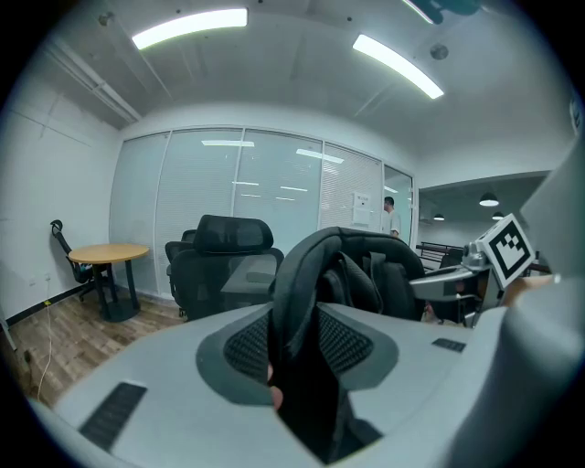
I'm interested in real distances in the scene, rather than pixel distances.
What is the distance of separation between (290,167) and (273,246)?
95.7 centimetres

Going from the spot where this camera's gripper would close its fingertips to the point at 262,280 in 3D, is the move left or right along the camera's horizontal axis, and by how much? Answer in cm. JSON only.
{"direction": "left", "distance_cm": 14.5}

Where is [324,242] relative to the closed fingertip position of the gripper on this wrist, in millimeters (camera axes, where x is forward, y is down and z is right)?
(13, -46, 22)

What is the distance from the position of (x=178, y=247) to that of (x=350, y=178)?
1.944 metres

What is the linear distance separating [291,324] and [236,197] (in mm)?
1602

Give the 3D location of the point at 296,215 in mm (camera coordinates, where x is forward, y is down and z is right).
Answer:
(1601, -225, 51)

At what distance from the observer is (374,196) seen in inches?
69.26

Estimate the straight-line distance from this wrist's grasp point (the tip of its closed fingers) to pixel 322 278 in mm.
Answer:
24

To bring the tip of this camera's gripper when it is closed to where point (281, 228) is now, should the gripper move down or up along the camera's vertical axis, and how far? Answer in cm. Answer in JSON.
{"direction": "up", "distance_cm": 12.7}

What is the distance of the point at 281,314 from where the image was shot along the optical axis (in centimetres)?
9.3

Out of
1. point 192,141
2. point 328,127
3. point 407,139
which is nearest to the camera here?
point 192,141

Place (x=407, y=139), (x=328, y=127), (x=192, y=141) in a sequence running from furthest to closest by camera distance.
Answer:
(x=407, y=139), (x=328, y=127), (x=192, y=141)

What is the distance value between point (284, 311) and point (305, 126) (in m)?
2.035

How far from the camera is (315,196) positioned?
5.302 feet

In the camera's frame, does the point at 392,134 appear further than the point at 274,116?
Yes

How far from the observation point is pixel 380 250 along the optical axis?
152 mm

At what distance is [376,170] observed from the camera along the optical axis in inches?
68.47

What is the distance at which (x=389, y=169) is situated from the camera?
5.950ft

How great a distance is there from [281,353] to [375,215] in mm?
2104

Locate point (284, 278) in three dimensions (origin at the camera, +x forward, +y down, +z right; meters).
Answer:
(0.100, 0.033, -0.006)

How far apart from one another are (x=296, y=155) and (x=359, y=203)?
102.5cm

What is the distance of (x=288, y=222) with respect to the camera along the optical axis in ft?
5.234

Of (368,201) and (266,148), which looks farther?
(368,201)

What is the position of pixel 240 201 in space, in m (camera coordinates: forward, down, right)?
(1.493, -0.376, -0.586)

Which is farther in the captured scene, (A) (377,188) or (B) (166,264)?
(A) (377,188)

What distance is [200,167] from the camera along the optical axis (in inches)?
53.83

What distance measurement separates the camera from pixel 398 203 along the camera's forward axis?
1.914 metres
